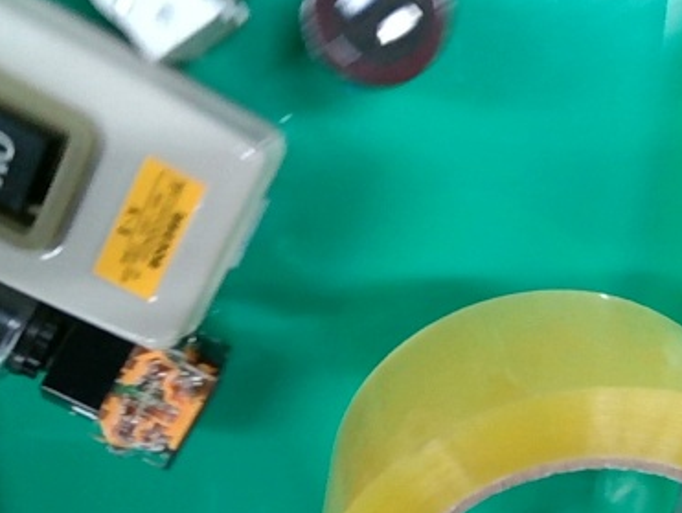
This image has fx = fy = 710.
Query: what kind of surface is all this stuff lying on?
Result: It's all lying on a plain, smooth green surface.
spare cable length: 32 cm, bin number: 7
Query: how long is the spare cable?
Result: The spare cable is 32 cm long.
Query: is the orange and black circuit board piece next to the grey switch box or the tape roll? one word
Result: Box
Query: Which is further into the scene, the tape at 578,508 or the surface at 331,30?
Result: The tape at 578,508
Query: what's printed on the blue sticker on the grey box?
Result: The sticker on the grey box is orange-yellow, not blue, and its print is too blurry to read.
